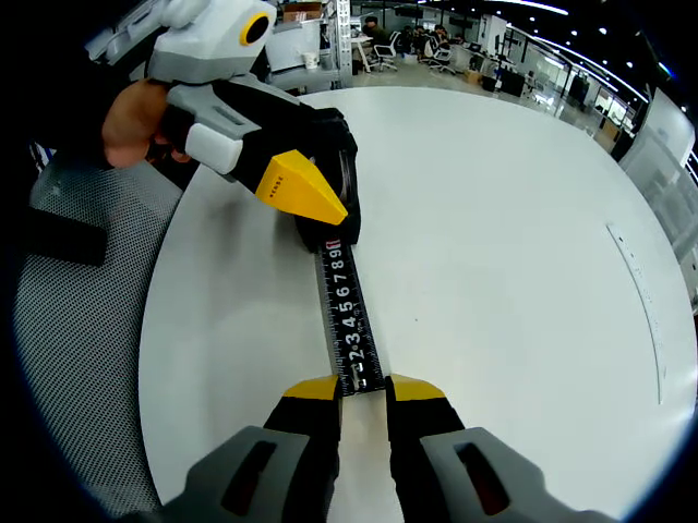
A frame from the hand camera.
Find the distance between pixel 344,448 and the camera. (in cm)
10.3 centimetres

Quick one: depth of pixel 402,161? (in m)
0.227 metres

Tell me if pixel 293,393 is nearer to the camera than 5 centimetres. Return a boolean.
False

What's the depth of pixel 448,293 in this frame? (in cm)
15.0 centimetres

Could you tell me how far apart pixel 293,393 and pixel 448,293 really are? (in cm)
11.6 centimetres

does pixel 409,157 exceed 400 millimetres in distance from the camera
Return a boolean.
False

